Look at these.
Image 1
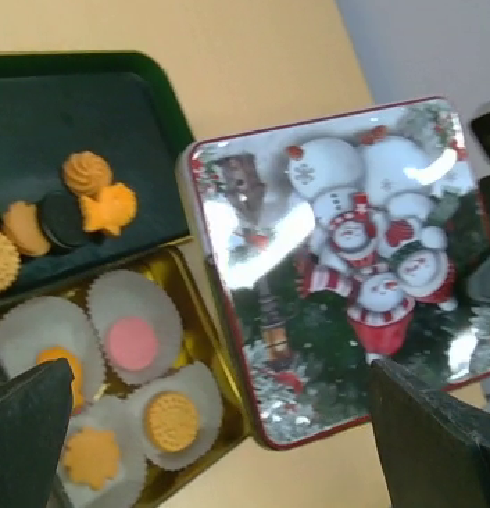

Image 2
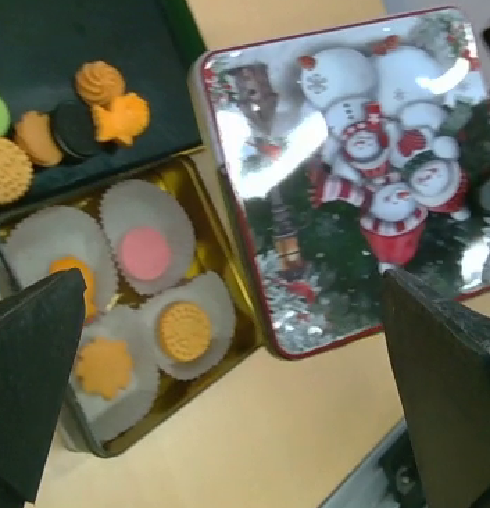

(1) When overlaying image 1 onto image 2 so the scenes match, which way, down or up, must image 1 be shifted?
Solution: Up
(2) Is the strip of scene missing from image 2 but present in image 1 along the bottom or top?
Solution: Top
